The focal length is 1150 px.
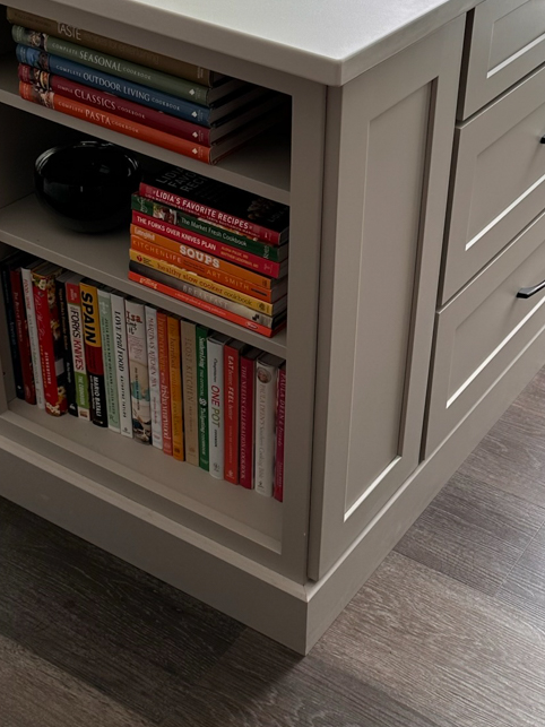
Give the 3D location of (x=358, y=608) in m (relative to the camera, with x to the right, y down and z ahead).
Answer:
(0.13, 0.36, 1.72)

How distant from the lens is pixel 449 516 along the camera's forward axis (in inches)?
74.2

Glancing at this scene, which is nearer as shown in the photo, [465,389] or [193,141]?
[193,141]

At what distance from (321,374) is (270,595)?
39 cm

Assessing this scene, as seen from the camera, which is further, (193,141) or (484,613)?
(484,613)

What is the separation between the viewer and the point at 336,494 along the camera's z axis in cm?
152

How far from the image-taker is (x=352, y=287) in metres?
1.33

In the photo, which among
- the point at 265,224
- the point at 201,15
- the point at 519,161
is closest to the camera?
the point at 201,15

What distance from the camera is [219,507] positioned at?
5.41 feet

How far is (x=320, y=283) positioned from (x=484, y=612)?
68cm

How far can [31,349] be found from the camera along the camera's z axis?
1767mm

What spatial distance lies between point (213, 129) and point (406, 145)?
0.74 ft

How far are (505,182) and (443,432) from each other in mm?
420

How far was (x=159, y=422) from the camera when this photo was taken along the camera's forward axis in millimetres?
1726

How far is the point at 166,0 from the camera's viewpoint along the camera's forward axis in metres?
1.18

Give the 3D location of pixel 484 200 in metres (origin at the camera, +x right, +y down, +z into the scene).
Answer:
(0.30, -0.23, 1.62)

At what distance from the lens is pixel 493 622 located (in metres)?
1.70

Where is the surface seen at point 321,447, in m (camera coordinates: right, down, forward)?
(0.06, 0.10, 1.42)

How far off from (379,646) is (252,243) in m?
0.63

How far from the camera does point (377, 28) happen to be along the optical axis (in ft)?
3.71

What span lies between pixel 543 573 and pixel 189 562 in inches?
21.5

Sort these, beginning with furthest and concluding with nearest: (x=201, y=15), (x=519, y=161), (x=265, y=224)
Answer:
(x=519, y=161) → (x=265, y=224) → (x=201, y=15)
